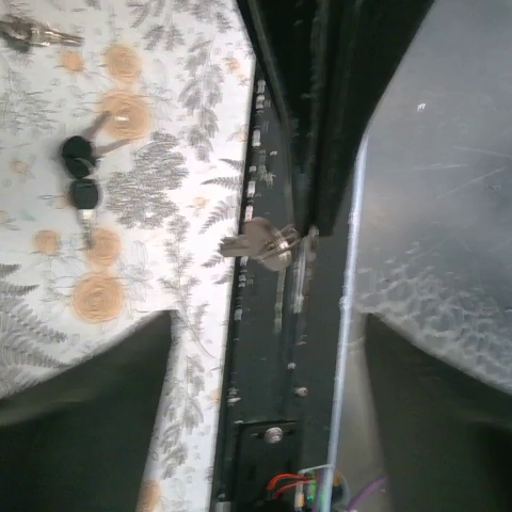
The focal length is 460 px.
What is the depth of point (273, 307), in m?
0.440
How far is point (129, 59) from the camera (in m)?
0.365
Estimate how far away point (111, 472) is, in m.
0.092
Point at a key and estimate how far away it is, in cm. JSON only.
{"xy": [82, 189], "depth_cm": 34.7}
